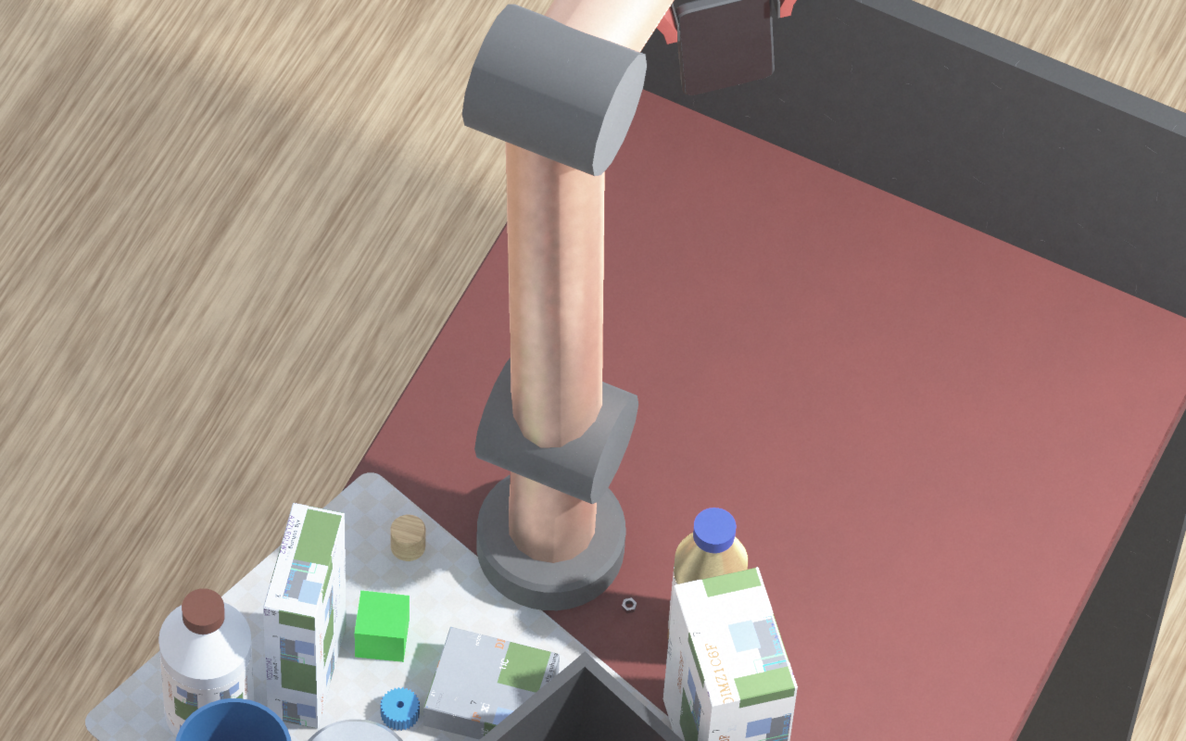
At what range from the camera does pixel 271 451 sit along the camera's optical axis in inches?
187.72

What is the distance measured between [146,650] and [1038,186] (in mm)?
1174

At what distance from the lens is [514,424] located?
3571 millimetres

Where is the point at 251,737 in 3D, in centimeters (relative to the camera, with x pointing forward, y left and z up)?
(357.9, 24.2, -26.0)

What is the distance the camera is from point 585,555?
146.13 inches

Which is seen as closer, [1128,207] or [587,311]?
[587,311]

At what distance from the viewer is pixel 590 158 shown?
3.170 metres

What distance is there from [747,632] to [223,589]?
4.077 feet

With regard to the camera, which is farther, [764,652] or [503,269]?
[503,269]

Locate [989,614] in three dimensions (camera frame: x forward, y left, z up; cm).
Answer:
(373.9, -29.3, -18.1)

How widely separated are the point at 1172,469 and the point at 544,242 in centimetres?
91.2

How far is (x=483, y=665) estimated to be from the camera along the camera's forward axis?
12.031ft

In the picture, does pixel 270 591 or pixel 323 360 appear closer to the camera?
pixel 270 591

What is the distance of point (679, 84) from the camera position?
155.64 inches

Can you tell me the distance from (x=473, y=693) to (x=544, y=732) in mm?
85

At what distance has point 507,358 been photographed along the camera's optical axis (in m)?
3.844

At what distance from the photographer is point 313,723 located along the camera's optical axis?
3.661 meters

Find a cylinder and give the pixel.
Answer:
(408, 537)

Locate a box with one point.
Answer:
(305,614)
